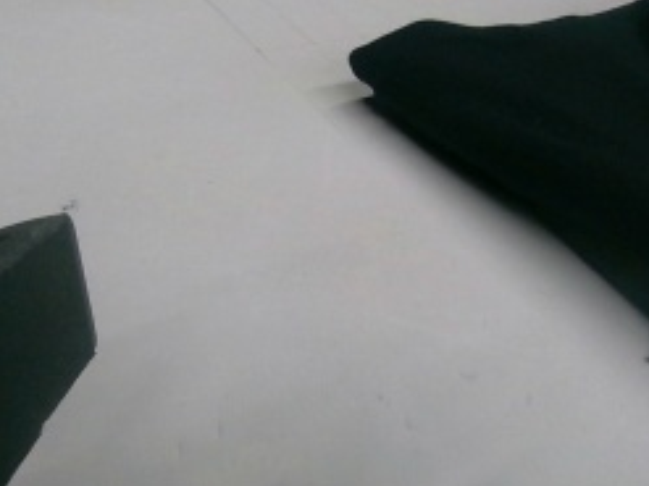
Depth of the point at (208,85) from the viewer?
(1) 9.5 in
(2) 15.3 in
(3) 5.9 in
(1) 9.5 in

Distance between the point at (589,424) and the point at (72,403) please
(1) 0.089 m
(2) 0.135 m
(2) 0.135 m

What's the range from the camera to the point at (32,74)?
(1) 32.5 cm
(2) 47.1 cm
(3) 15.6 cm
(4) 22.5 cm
(4) 22.5 cm

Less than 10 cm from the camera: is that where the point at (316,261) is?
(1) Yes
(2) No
(2) No

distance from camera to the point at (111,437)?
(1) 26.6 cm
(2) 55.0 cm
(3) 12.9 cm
(3) 12.9 cm

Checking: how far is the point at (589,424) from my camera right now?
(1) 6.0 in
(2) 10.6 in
(1) 6.0 in

